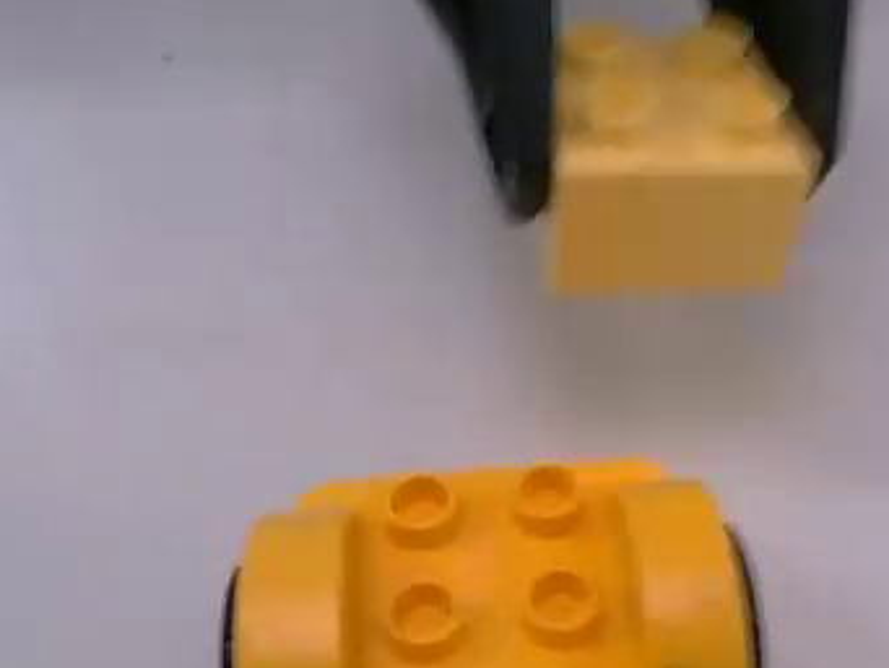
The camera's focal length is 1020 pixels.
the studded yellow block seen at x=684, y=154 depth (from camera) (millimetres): 125
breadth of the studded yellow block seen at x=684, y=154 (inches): 1.3
